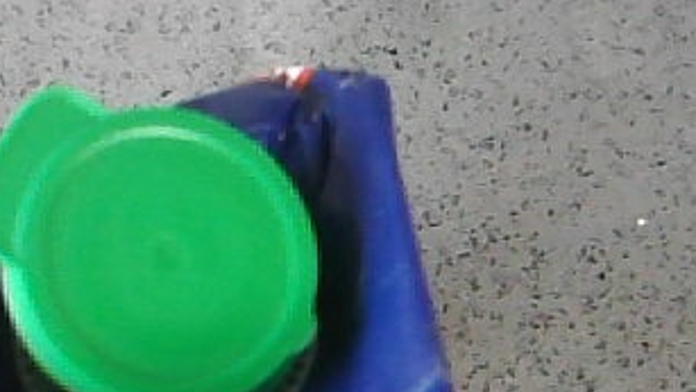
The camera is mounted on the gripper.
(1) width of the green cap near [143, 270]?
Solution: About 1.5 in across.
